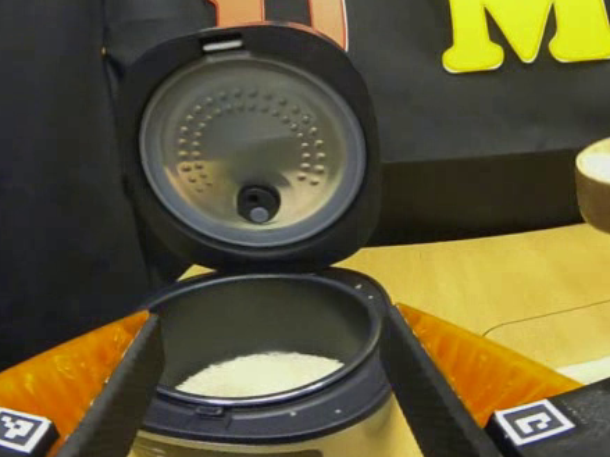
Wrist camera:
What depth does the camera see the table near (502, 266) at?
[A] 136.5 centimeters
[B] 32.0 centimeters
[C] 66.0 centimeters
[C] 66.0 centimeters
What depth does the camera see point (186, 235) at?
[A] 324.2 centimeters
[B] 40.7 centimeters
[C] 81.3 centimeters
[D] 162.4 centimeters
[B] 40.7 centimeters
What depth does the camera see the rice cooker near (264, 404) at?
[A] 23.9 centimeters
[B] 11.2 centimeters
[A] 23.9 centimeters
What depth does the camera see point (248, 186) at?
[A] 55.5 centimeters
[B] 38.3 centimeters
[B] 38.3 centimeters
